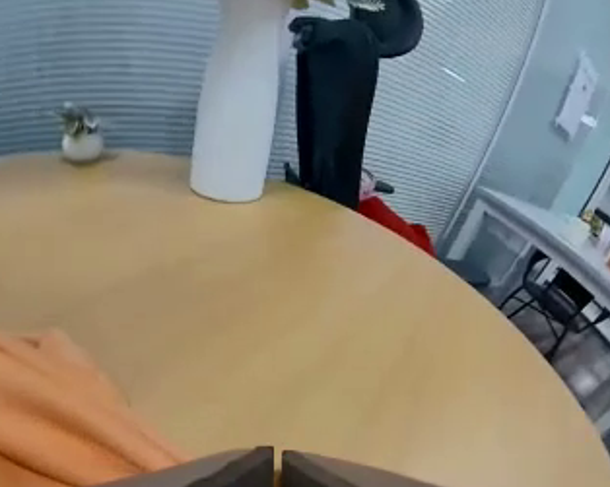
<question>Range to the black chair at (340, 80)? No need to be exact. Don't use digits.</question>
<answer>forty-four centimetres</answer>
<question>How far from the camera would you say the small potted plant at (78, 138) is? No need to be exact. Don't use digits.</question>
<answer>thirty-five centimetres</answer>
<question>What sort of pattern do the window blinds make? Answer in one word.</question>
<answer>Striped</answer>
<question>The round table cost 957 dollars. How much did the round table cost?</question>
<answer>The round table cost 957 dollars.</answer>
<question>Is the spot at (459, 94) less than 200 centimetres from the camera?</question>
<answer>yes</answer>
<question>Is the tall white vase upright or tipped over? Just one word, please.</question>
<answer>Upright</answer>
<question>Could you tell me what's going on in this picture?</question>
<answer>A round wooden table holds a tall white vase, a tiny potted plant and a crumpled orange cloth, with blinds, a black chair and a white table in the background.</answer>
